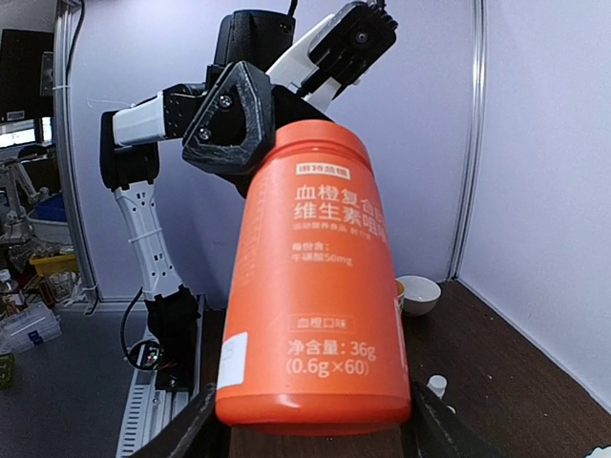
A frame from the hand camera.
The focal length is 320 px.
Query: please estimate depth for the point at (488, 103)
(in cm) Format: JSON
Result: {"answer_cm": 75.0}
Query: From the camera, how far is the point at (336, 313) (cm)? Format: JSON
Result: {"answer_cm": 7.5}
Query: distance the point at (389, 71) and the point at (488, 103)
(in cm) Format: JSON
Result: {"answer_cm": 30.4}
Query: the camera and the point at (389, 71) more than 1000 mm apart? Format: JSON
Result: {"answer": false}
